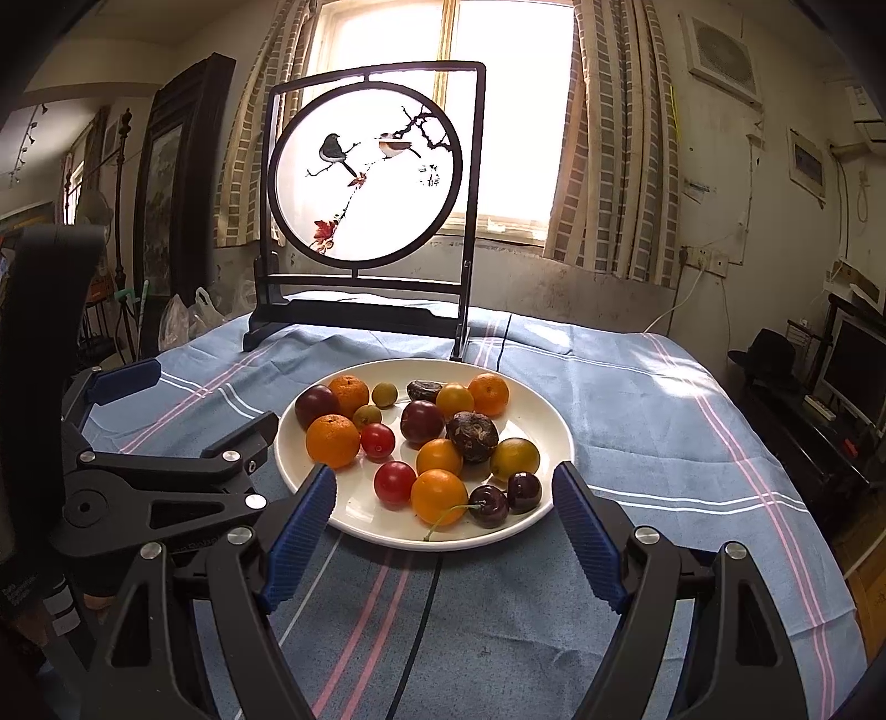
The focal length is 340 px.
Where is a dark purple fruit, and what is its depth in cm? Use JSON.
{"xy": [524, 488], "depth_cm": 22.6}
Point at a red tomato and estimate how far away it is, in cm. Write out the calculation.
Position in the image: (395, 478)
Edges: (374, 477), (411, 488)
Size in the image = sqrt((411 - 374)^2 + (488 - 477)^2) = 39 px
Physical size ≈ 2.7 cm
Distance = focal length * physical size / size in the image = 340 * 2.7 / 39 = 23.5 cm
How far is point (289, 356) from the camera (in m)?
0.443
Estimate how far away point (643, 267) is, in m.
0.851
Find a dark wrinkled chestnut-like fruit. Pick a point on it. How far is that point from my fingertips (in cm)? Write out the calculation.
Where the fingertips would meet: at (447, 471), depth ≈ 12.9 cm
Dark wrinkled chestnut-like fruit: at (472, 431), depth ≈ 24.7 cm
Forward = object depth - fingertip depth = 24.7 - 12.9 = 11.8 cm
Right of the fingertips ≈ 1.9 cm
Down from the fingertips ≈ 0.3 cm
Straight-line distance = sqrt(forward^2 + right^2 + down^2) = sqrt(11.8^2 + 1.9^2 + 0.3^2) = 12.0 cm
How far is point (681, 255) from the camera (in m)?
0.914
